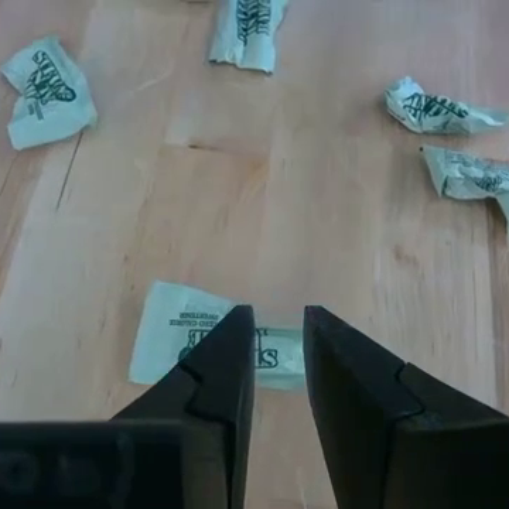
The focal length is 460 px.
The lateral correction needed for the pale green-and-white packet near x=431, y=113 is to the right.
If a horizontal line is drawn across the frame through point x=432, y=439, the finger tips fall above it.
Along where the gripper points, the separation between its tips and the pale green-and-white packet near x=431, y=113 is 99 mm.
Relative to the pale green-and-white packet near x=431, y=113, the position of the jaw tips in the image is lower.
